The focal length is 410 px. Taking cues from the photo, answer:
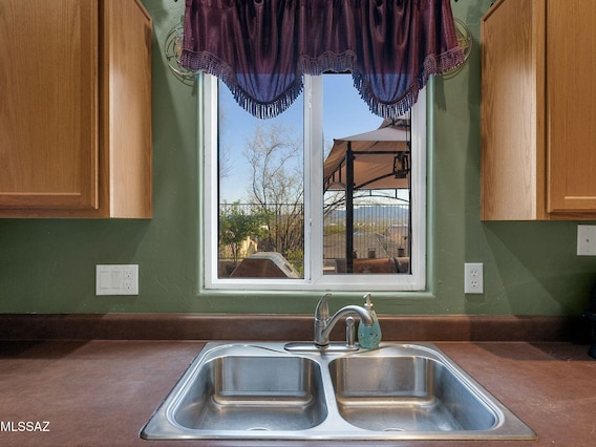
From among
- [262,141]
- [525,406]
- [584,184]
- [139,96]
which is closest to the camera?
[525,406]

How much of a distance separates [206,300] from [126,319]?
0.30m

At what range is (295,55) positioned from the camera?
4.90ft

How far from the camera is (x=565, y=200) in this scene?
1180 millimetres

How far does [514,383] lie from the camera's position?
1144mm

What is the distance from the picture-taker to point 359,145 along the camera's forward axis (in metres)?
1.70

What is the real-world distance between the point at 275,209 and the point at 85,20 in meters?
0.90

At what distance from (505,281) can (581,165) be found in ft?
1.77

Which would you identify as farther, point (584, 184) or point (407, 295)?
point (407, 295)

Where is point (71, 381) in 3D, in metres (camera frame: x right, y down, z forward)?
(-0.63, 0.44, 1.14)

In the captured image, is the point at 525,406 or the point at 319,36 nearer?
the point at 525,406

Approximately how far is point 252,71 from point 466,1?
2.78ft

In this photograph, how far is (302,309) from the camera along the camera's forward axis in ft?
5.13

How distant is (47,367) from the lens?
124 centimetres

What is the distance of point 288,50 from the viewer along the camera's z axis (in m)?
1.48

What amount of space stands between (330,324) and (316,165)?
63 cm

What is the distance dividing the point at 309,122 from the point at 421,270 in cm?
74

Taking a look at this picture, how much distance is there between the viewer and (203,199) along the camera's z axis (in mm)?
1590

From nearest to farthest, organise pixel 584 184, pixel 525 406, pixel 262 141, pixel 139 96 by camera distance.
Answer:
pixel 525 406 < pixel 584 184 < pixel 139 96 < pixel 262 141

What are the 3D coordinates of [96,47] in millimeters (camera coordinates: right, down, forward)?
(-576, -501, 1170)

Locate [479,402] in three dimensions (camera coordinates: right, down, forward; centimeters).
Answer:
(46, 46, 106)

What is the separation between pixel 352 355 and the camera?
1.38 metres

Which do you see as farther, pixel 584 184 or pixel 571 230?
pixel 571 230
